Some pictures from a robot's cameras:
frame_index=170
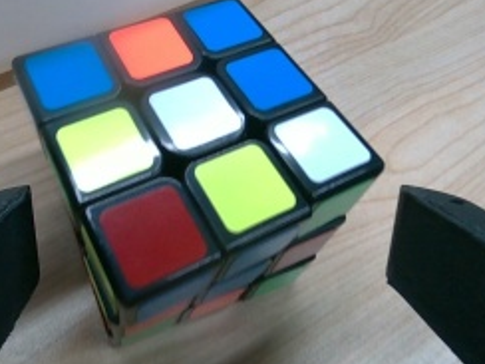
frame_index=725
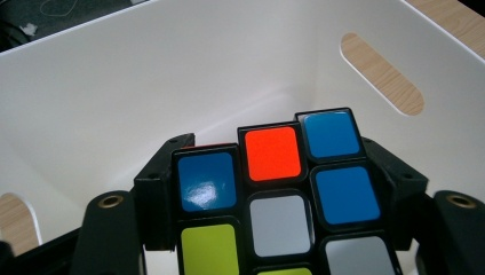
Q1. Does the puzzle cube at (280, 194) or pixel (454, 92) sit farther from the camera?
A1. Pixel (454, 92) is deeper.

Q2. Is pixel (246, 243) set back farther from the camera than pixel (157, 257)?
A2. no

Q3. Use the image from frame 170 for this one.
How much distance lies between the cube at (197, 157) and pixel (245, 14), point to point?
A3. My estimate is 4.2 cm.

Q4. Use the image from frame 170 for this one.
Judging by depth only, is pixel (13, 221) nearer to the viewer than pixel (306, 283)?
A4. yes

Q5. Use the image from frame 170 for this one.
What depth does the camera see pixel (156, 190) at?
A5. Looks like 7.5 cm.

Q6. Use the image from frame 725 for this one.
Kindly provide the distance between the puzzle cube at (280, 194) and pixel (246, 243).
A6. Roughly 1.7 cm.

